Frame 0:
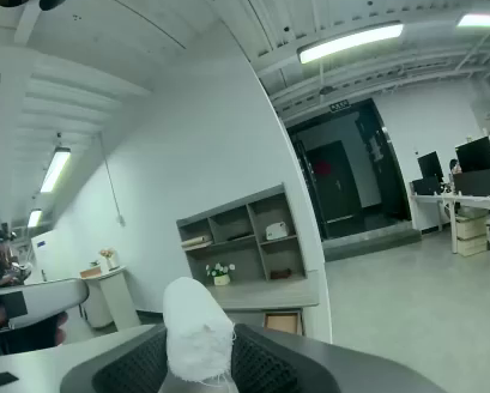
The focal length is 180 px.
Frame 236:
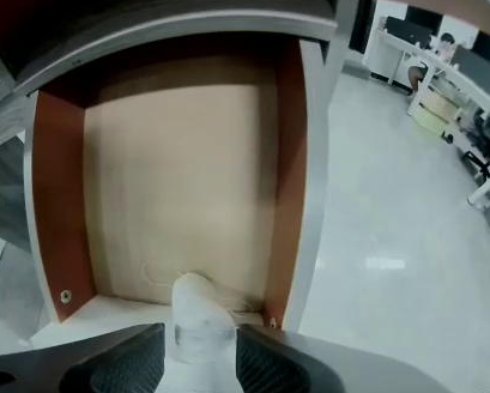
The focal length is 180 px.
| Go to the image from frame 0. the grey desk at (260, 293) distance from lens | 3.1 feet |
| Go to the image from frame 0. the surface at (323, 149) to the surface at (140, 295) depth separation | 8.1 feet |
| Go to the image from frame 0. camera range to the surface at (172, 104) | 5.0 feet |
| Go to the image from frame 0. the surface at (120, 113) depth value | 5.8 feet |
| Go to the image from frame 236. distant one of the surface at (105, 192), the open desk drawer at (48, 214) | The surface at (105, 192) |
